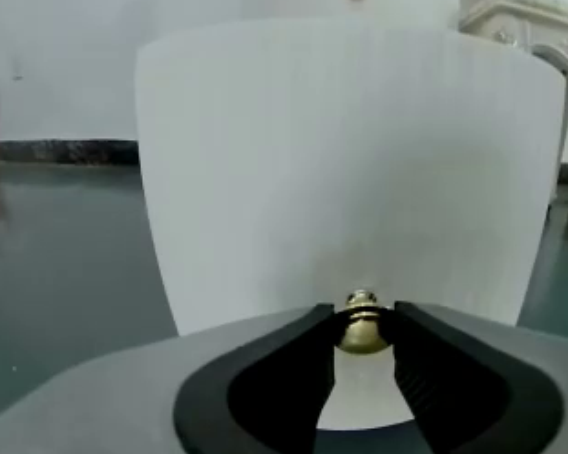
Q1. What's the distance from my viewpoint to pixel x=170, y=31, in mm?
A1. 777 mm

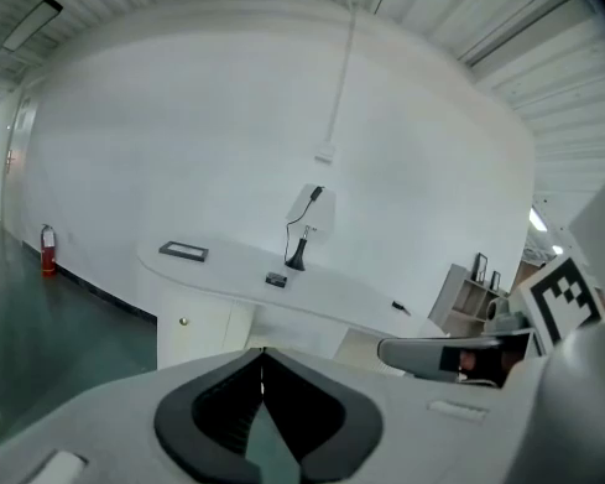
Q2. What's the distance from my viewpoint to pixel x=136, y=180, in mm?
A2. 860 mm

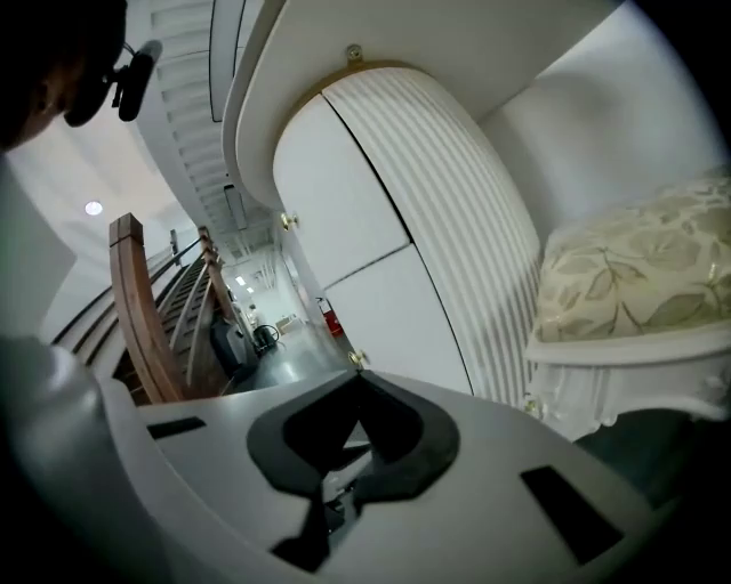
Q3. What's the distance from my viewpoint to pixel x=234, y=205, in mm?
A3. 2208 mm

